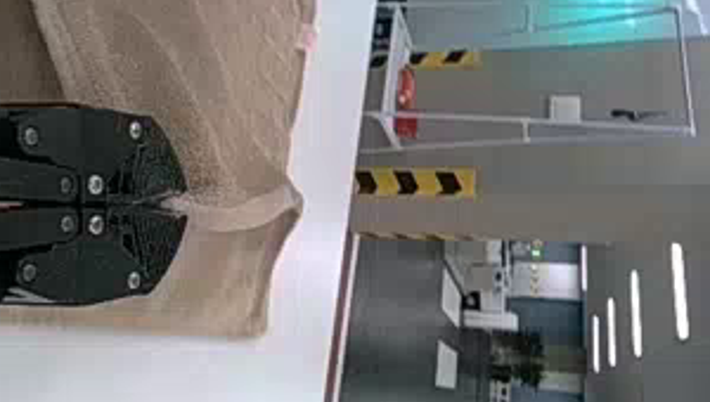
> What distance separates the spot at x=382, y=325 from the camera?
~3956 mm.
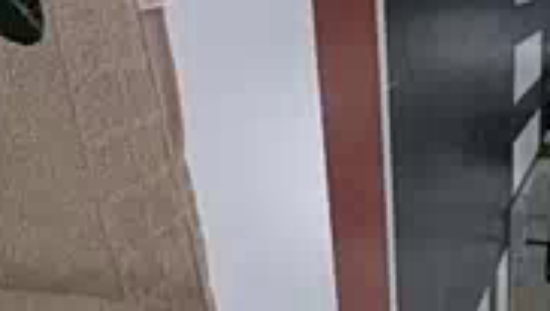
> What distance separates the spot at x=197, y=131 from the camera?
~406 mm.
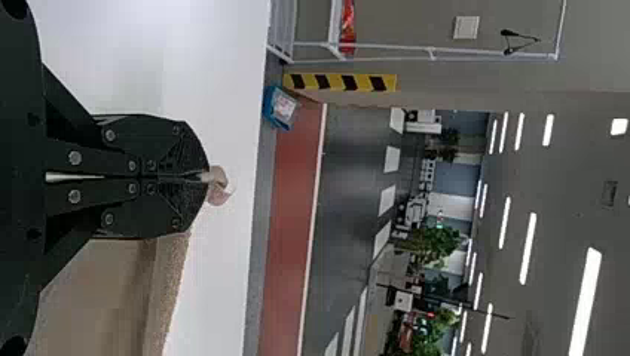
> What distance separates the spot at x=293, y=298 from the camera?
~3061 mm.
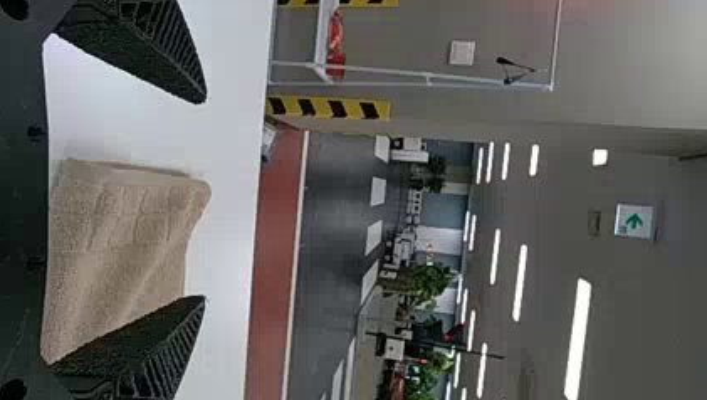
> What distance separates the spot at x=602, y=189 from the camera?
~3505 mm.
